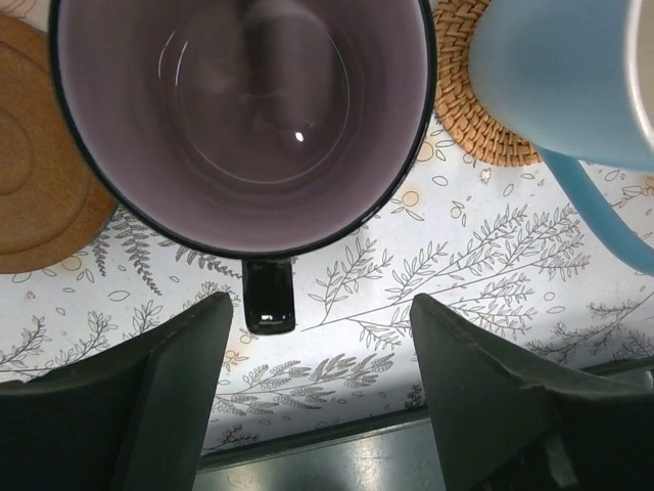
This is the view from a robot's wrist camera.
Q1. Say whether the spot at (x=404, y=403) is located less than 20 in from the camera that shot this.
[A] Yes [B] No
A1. A

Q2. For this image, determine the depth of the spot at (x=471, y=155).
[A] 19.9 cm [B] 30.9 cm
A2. A

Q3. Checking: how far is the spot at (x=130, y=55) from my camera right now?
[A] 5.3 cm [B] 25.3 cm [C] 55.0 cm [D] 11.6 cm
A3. D

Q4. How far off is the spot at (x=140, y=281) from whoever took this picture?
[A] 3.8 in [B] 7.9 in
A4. B

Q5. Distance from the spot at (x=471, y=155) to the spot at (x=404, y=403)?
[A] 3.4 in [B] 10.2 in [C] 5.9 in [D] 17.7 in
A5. C

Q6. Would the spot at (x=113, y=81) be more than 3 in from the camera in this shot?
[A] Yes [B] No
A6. A

